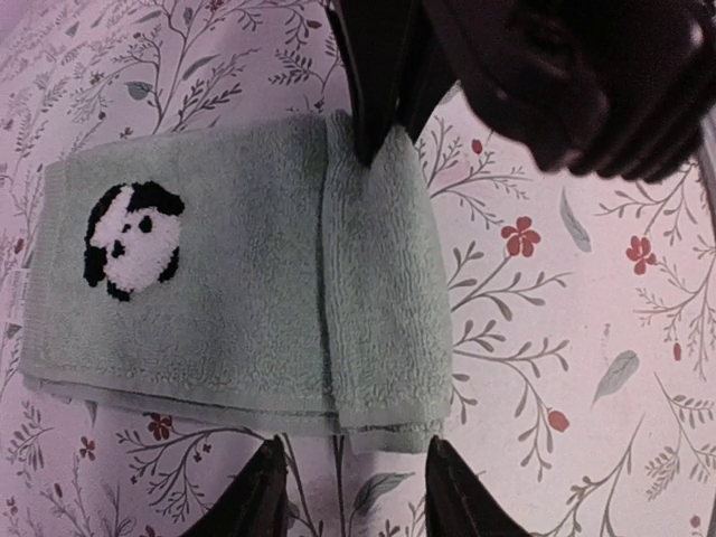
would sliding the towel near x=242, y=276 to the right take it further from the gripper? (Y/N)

N

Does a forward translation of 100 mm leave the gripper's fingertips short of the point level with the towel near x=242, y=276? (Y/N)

N

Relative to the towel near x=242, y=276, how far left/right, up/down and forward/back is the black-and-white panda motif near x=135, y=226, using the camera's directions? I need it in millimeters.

left by 56, up by 22, forward by 9

